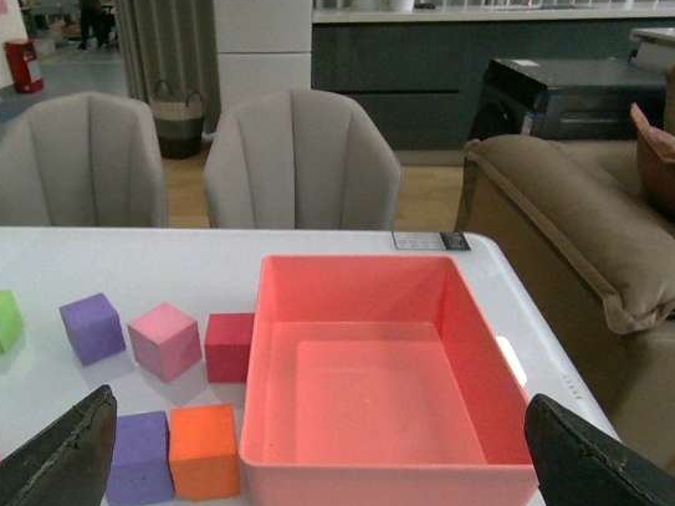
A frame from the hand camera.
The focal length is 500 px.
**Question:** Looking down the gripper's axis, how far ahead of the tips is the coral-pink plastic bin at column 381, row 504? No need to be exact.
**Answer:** 19 centimeters

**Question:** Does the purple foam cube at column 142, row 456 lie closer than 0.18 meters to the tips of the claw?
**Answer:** no

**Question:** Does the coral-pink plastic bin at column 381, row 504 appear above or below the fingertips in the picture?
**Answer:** below

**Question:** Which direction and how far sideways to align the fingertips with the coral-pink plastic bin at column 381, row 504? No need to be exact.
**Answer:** 7 centimeters to the right

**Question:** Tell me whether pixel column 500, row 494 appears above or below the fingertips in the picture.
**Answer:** below

